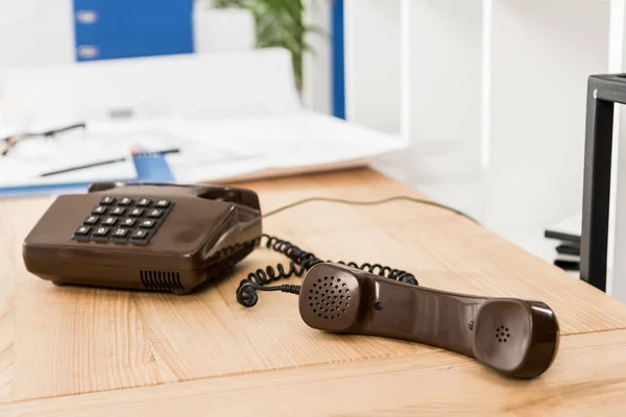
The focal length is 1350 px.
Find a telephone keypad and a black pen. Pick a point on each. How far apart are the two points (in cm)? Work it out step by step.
Telephone keypad: at (123, 220), depth ≈ 101.2 cm
Black pen: at (109, 162), depth ≈ 135.4 cm
Difference in the image plane ≈ 8.4 cm
Depth difference = 135.4 − 101.2 = 34.2 cm
Straight-line distance = √(difference in the image plane² + depth difference²) = √(8.4² + 34.2²) = 35.2 cm
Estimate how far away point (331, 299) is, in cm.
89.0
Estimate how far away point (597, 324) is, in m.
0.898
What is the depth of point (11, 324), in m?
0.935
